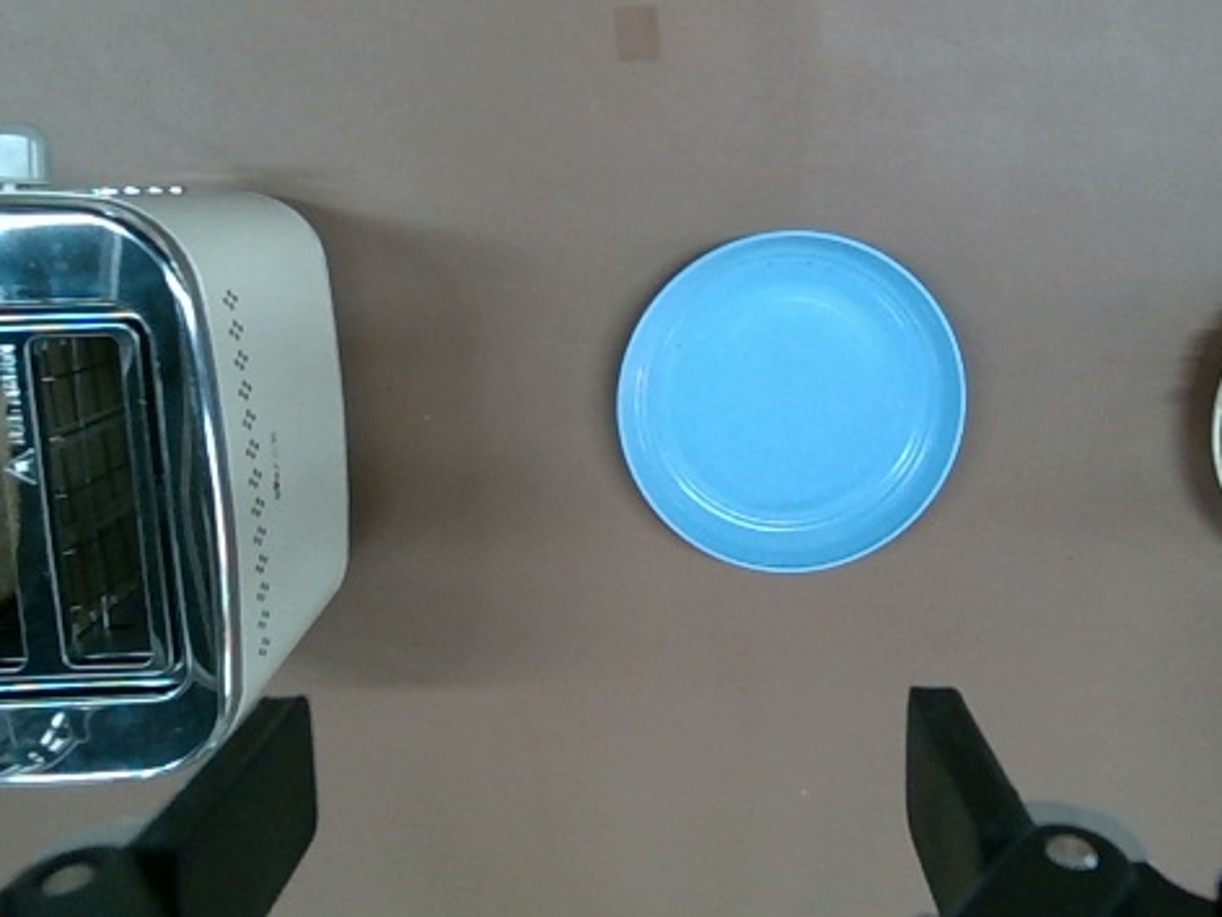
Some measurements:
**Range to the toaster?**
0.393 m

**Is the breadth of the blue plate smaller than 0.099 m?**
No

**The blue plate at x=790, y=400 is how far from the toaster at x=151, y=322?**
0.337 m

